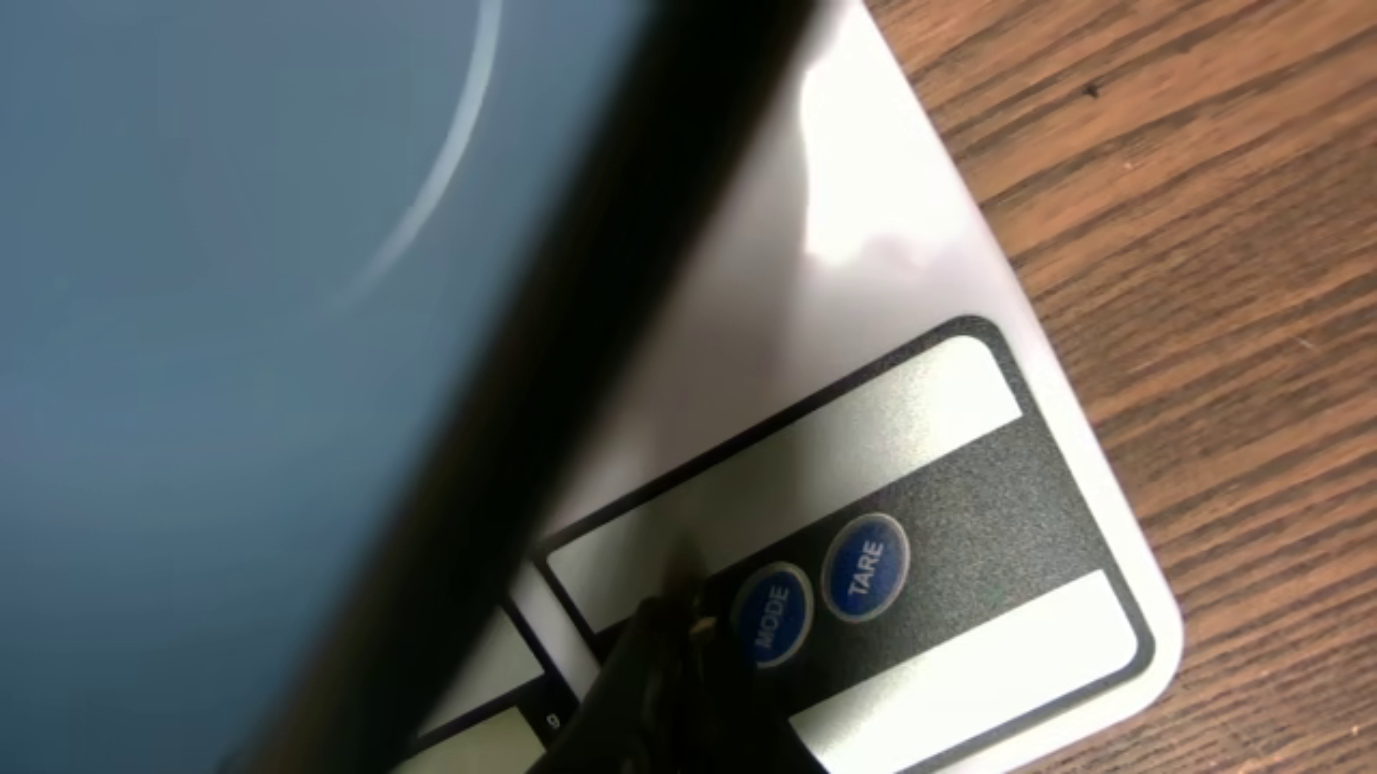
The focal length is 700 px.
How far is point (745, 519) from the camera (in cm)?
9.4
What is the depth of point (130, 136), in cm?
11.1
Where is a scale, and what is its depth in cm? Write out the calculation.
Position in the image: (844, 437)
Endpoints: (519, 588), (1039, 329)
Span in the image = √((1039 - 519)² + (588 - 329)²) = 581 px
Physical span ≈ 7.8 cm
Distance from the camera = focal length · physical span / span in the image = 700 · 7.8 / 581 = 9.4 cm
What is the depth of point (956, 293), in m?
0.088
